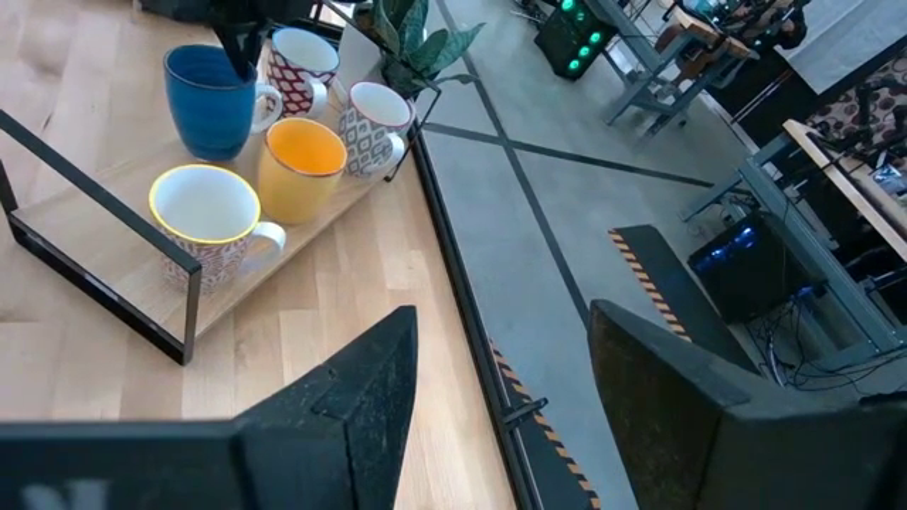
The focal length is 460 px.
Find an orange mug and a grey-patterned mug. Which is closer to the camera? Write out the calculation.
Orange mug: pixel (303, 155), depth: about 49.4 cm
Grey-patterned mug: pixel (376, 118), depth: about 55.4 cm
Depths: 49.4 < 55.4
Closer to the camera: orange mug
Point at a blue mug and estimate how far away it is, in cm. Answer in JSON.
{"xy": [213, 99], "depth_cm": 45.6}
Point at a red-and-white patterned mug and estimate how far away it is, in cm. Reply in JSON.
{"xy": [303, 58], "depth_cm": 55.2}
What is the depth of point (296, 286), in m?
0.546
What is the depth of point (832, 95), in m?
3.624
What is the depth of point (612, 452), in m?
1.609
